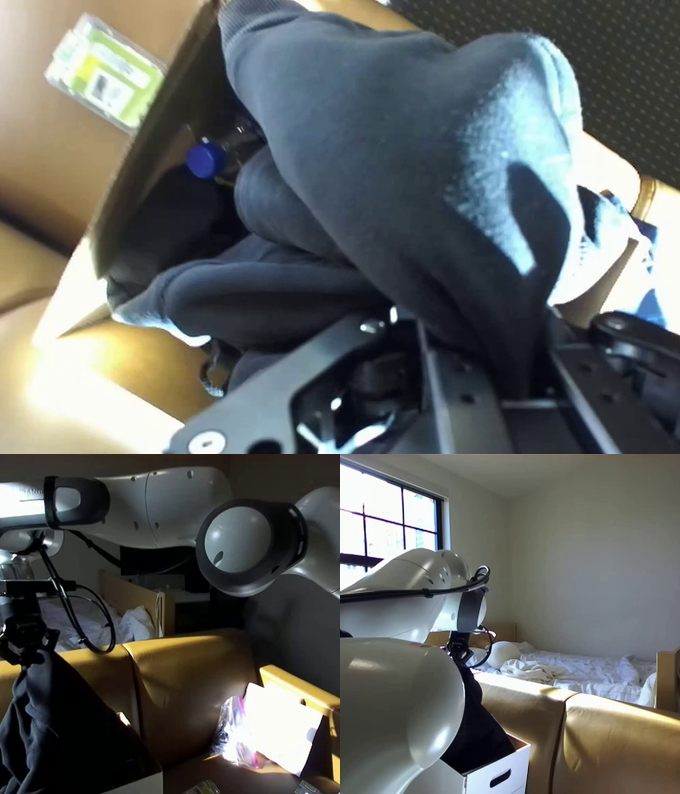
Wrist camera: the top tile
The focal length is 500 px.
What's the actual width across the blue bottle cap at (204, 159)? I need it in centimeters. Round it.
3 cm.

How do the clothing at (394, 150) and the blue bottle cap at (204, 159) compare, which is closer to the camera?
The clothing.

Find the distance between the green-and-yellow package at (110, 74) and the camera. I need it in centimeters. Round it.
61 cm.

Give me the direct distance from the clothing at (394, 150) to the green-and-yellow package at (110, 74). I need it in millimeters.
621 mm.

